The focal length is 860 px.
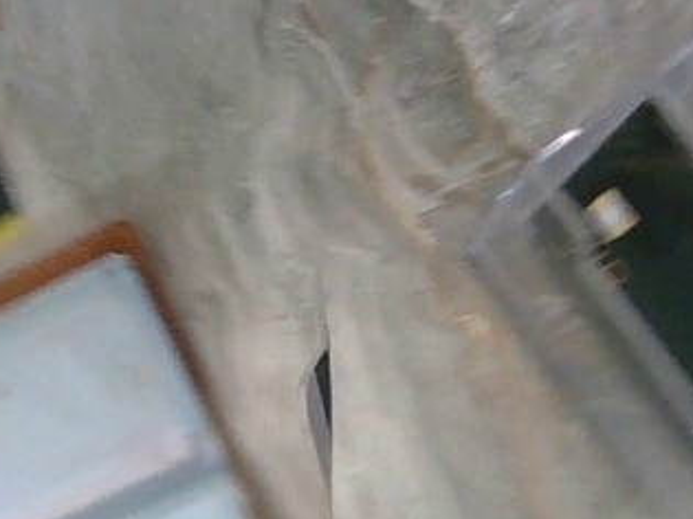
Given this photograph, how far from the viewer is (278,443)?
0.245 metres

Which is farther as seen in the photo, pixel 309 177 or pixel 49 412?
pixel 309 177

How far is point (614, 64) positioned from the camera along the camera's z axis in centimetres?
26.8

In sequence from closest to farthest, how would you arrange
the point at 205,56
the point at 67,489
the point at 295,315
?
the point at 67,489
the point at 295,315
the point at 205,56

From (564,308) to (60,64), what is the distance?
17.7cm

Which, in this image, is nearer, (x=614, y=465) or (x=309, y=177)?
(x=614, y=465)

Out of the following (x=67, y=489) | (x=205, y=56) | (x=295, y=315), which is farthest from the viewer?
(x=205, y=56)

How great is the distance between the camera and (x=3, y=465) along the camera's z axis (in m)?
0.237

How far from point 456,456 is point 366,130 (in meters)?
0.102

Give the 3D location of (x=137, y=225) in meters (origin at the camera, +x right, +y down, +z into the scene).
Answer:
(-0.065, -0.010, 0.268)

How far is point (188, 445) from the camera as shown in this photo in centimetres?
23.9

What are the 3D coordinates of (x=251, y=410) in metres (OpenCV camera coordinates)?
(-0.028, 0.044, 0.248)

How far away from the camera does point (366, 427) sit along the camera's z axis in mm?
244

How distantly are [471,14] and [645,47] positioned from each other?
53 mm

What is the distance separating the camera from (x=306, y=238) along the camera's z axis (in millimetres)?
261

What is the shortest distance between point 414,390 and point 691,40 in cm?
13.4

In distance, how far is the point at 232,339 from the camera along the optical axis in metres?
0.255

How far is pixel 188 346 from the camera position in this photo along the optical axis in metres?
0.255

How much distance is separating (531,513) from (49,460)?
13.6cm

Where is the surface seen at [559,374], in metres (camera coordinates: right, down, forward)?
(0.060, 0.033, 0.243)

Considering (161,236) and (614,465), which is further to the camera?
(161,236)

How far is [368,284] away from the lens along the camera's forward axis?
0.839 feet

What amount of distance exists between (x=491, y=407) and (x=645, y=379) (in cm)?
4.4
